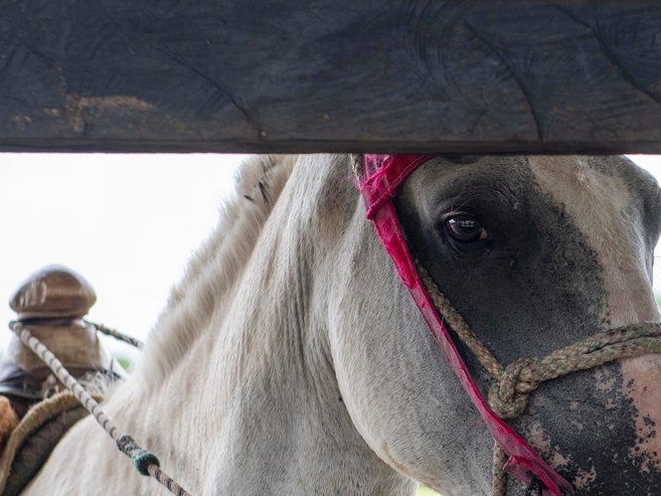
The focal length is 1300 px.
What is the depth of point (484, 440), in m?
1.57
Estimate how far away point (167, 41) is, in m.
1.14
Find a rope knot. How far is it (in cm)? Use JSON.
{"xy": [514, 388], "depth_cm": 151.5}
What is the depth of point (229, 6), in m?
1.14
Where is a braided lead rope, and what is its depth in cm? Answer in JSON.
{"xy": [137, 451], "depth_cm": 189.2}
